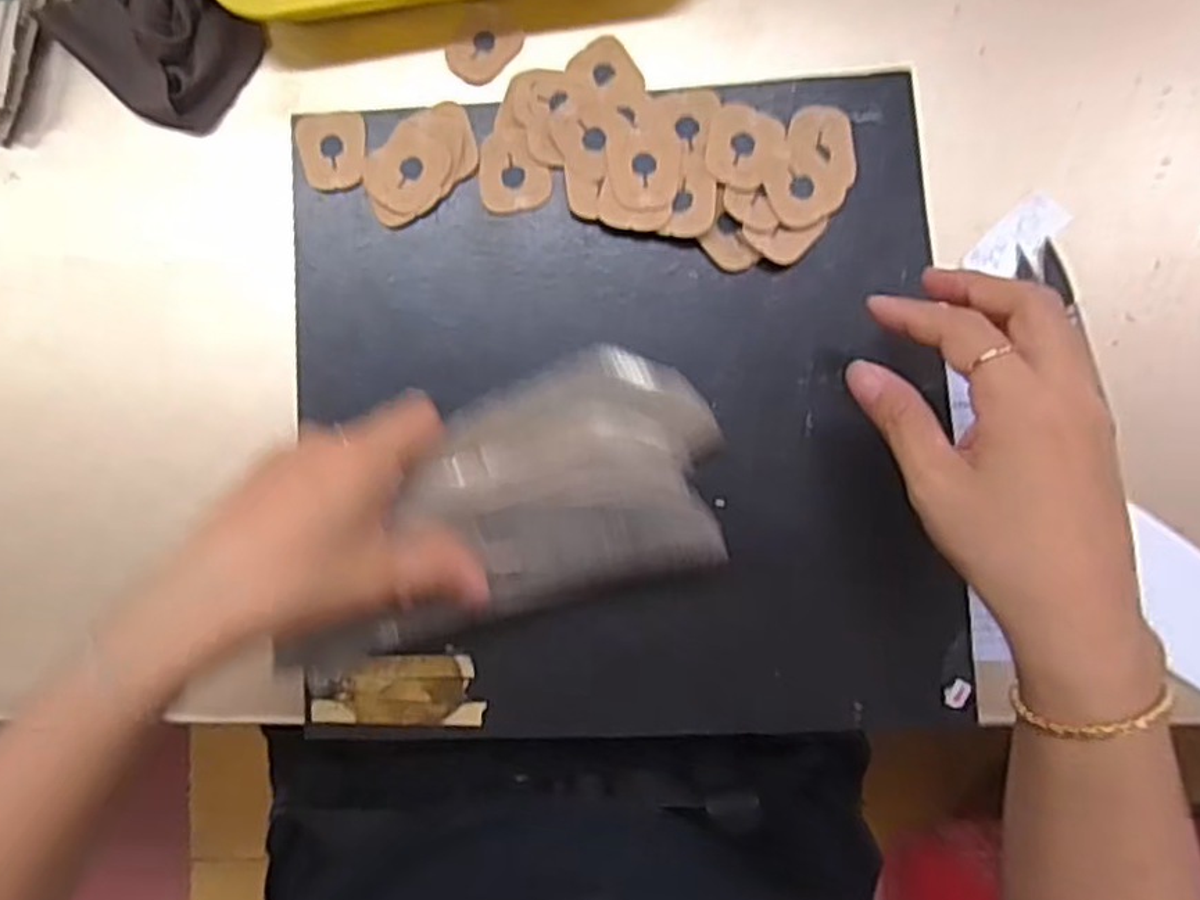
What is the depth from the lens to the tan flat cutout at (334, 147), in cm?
42.1
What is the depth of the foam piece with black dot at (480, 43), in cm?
44.2
